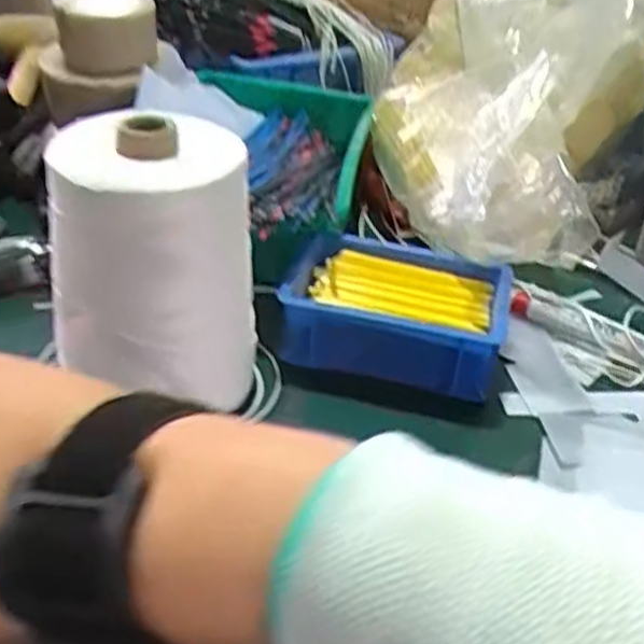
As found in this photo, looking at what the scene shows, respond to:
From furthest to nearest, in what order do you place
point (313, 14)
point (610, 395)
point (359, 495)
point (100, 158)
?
1. point (313, 14)
2. point (610, 395)
3. point (100, 158)
4. point (359, 495)

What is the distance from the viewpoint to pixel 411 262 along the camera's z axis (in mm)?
585

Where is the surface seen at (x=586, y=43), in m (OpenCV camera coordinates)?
(0.216, -0.228, 0.663)

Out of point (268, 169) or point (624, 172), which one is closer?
point (268, 169)

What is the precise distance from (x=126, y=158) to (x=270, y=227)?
0.412 feet

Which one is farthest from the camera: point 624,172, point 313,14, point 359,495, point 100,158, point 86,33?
point 313,14

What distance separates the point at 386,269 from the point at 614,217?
26.4 centimetres

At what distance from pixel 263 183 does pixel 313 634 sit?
45.9 cm

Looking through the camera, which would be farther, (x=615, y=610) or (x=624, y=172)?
(x=624, y=172)

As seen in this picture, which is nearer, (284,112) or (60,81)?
(60,81)

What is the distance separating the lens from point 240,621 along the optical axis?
17.1 cm

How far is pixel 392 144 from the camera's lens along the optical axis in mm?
658

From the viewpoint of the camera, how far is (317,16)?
32.42 inches

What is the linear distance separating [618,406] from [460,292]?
5.10 inches

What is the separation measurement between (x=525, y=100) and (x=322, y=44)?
12.77 inches

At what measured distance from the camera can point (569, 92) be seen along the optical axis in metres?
0.68

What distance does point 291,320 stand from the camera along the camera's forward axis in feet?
1.77

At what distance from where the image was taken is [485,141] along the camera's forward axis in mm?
564

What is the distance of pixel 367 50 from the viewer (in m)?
0.82

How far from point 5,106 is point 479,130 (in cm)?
38.9

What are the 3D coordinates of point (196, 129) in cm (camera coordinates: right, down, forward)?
(-6.6, -10.1, 43.5)

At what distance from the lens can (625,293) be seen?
2.218ft

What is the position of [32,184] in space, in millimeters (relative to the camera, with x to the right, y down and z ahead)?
(-244, -116, 704)
